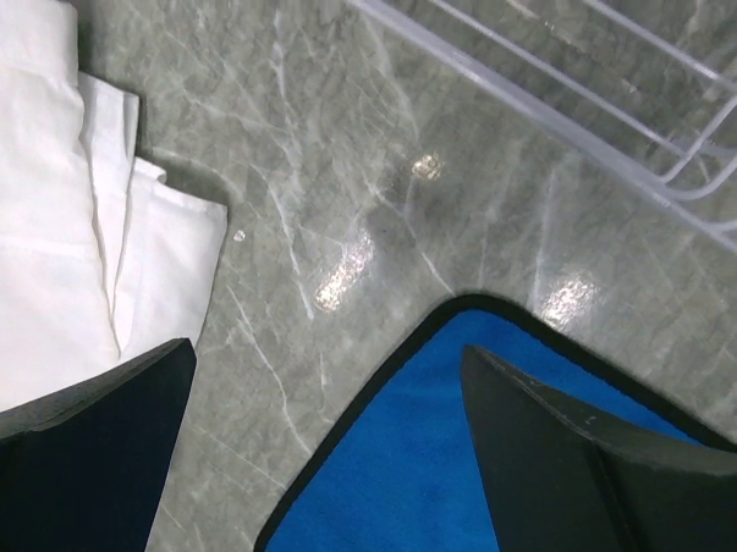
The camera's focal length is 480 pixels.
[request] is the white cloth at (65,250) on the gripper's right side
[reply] no
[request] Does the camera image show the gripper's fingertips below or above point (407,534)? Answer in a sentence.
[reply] The gripper's fingertips appear above point (407,534) in the camera image.
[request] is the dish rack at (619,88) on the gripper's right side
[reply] yes
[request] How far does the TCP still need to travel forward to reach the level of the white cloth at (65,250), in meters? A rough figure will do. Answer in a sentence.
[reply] Counting only the direction the gripper points, the white cloth at (65,250) is ahead of the jaw tips by 0.13 meters.
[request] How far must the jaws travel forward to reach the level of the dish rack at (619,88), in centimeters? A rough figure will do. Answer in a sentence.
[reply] The along-axis distance from the fingertips to the dish rack at (619,88) works out to 13 centimeters.
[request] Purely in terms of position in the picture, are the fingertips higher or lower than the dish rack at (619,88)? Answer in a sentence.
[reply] In the picture, the fingertips appear lower than the dish rack at (619,88).
